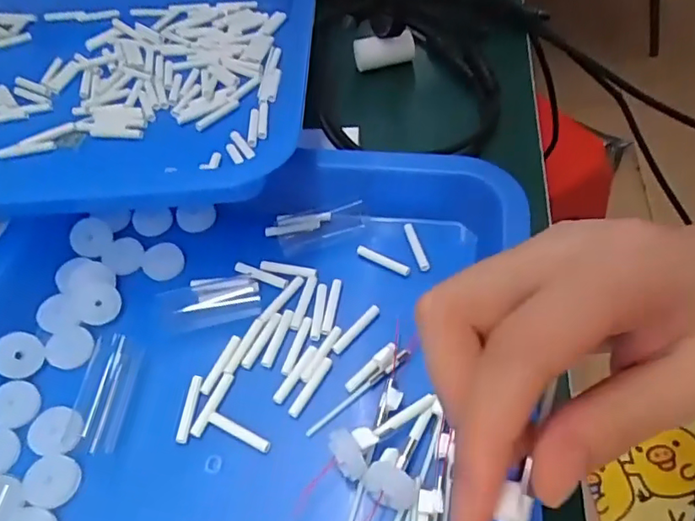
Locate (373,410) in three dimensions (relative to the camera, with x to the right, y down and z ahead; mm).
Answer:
(12, 67, 256)

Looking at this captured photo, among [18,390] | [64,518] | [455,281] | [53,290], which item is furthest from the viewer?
[53,290]

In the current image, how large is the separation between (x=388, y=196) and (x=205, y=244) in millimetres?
104

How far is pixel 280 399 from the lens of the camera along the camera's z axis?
10.34 inches

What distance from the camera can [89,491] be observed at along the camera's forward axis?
24.7 cm

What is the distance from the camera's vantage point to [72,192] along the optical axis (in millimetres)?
330

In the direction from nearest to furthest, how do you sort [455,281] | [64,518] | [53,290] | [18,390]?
1. [455,281]
2. [64,518]
3. [18,390]
4. [53,290]

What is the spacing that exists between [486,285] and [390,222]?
17.5 centimetres

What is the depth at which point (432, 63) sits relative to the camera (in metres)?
0.40

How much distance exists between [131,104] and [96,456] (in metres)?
0.20

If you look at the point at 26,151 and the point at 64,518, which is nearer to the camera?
the point at 64,518

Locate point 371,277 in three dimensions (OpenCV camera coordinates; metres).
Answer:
(0.013, 0.009, 0.299)

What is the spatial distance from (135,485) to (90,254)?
13.0 cm

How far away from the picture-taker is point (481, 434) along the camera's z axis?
0.13 metres

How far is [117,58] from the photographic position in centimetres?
39.1

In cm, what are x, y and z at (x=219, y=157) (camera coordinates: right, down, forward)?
(-6.8, -5.6, 31.5)

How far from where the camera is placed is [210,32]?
407mm

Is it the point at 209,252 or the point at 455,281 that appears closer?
the point at 455,281

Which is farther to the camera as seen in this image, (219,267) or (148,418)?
(219,267)

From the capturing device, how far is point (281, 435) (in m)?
0.25

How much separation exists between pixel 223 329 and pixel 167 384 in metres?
0.04

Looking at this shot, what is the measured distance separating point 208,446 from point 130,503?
0.04 meters

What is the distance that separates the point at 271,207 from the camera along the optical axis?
0.33 metres
